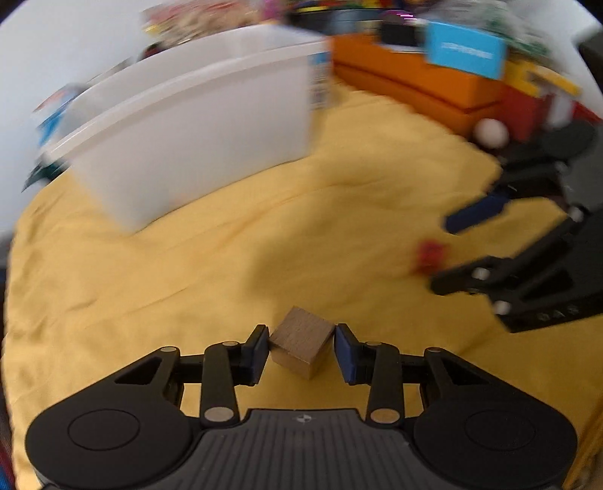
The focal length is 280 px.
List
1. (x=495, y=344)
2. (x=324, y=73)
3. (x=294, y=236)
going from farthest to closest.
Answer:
(x=324, y=73) > (x=294, y=236) > (x=495, y=344)

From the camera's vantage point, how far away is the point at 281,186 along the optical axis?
0.879ft

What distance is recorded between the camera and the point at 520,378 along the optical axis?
5.55 inches

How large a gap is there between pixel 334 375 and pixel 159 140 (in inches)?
9.14

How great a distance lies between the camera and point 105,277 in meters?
0.232

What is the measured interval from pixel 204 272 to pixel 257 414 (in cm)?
17.4

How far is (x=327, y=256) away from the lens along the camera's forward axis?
0.714 ft

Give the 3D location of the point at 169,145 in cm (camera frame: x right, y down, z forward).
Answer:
(-11.7, -10.9, 21.4)

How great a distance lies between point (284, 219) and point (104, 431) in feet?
0.695

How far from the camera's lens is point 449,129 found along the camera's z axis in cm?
31.3

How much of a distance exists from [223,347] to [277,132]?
0.768 ft

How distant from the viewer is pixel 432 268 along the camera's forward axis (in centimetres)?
18.9

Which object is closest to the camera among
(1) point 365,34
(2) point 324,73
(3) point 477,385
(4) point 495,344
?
(3) point 477,385

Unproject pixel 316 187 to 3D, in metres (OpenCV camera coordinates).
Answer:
(0.014, -0.075, 0.255)

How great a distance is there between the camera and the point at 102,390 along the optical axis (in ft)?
0.196

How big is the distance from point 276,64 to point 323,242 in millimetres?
162

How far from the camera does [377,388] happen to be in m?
0.072

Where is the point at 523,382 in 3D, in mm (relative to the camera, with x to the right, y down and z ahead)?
(155, 79, 139)

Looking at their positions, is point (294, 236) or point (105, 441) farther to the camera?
point (294, 236)

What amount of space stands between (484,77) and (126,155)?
0.415m

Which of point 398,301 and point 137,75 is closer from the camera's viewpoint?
point 398,301

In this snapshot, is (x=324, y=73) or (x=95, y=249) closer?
(x=95, y=249)

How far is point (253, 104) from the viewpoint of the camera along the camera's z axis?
223 mm
